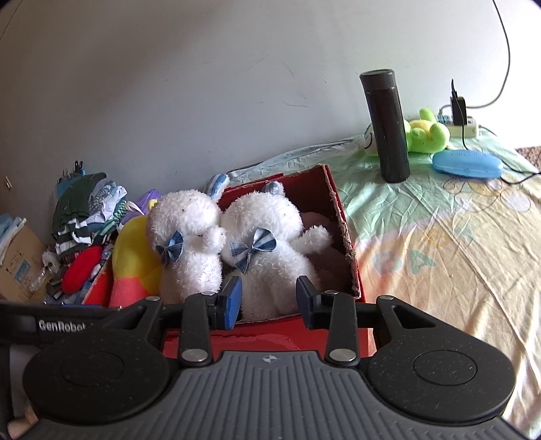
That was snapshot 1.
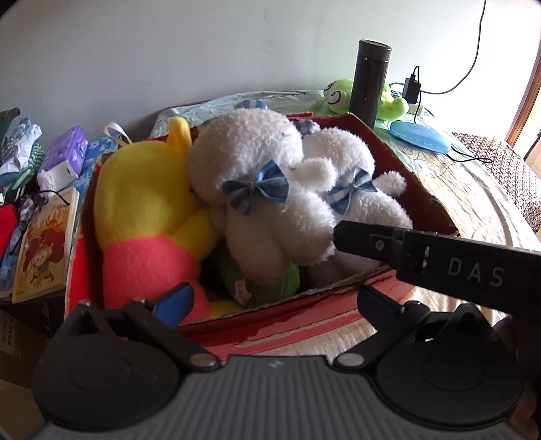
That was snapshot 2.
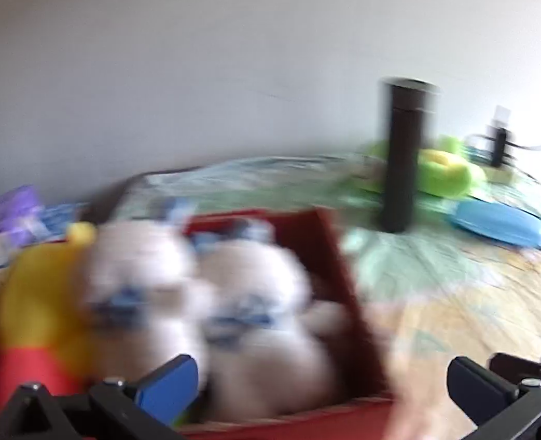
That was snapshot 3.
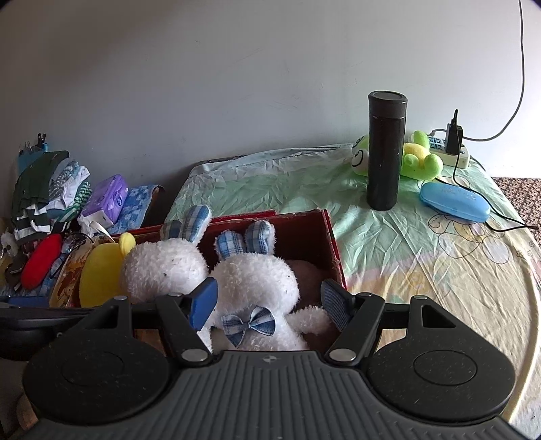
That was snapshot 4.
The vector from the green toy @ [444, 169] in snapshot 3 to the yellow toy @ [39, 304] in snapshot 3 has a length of fifty-five centimetres.
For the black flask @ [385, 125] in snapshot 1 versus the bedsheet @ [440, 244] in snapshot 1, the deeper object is the black flask.
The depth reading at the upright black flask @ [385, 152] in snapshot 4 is thirty-six centimetres.
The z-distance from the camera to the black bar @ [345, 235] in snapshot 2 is thirteen centimetres.
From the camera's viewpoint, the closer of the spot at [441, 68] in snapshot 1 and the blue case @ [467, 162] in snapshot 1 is the blue case @ [467, 162] in snapshot 1.
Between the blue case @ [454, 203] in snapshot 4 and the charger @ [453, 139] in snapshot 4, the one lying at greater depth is the charger.
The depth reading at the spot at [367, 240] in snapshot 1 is thirty-five centimetres.
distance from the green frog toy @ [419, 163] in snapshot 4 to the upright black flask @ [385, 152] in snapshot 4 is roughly fourteen centimetres
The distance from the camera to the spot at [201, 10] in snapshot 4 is forty-one centimetres.
